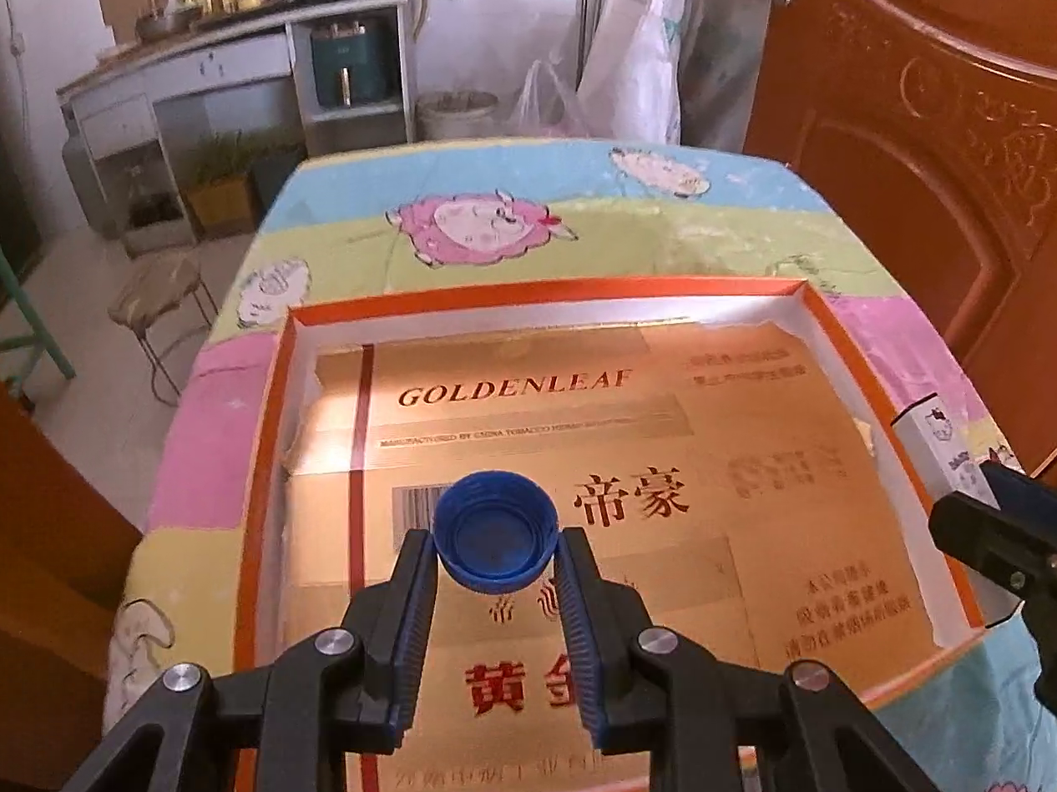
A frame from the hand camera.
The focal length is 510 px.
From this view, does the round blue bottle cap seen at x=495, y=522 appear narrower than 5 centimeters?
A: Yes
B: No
A
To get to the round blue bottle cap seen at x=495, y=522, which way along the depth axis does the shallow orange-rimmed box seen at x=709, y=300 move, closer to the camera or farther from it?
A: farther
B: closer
B
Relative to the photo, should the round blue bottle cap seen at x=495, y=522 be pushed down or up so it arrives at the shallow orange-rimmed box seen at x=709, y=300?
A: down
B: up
B
